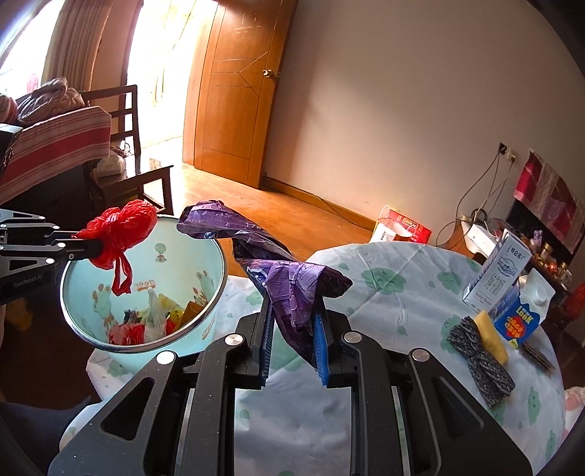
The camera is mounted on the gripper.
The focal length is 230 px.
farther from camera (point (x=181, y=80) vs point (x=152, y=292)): Point (x=181, y=80).
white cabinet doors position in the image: Not found.
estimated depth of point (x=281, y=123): 162.9 cm.
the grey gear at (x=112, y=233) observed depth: Not visible.
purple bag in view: True.
